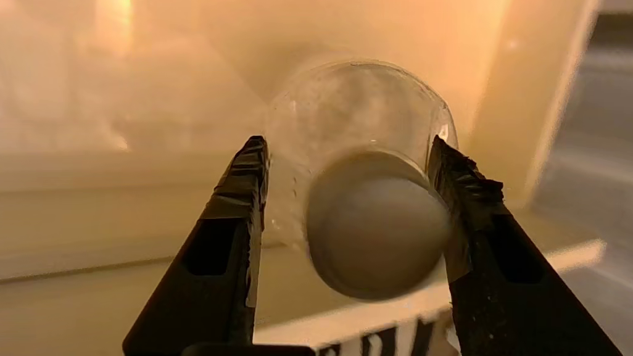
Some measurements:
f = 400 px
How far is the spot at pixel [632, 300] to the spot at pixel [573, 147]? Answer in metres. Close to 0.305 m.
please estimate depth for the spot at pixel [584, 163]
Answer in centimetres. The depth is 79.9 cm.
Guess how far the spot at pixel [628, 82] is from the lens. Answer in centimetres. Roughly 71.6 cm from the viewpoint.
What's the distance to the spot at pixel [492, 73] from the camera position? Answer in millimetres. It's about 359 mm away.
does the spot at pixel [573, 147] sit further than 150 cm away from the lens no
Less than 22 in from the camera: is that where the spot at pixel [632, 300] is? no
